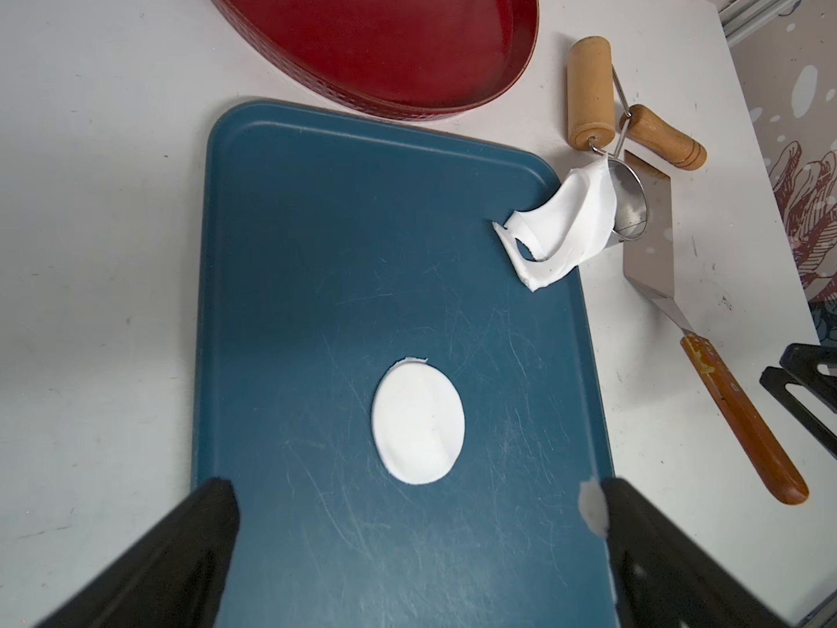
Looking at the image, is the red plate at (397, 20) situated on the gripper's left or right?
left
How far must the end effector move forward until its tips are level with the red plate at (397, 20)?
about 11.8 inches
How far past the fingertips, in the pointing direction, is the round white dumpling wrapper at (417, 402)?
about 4.6 inches
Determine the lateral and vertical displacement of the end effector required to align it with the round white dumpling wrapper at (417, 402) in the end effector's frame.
0.1 inches left; 3.3 inches down
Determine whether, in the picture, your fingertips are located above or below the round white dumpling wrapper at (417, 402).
below
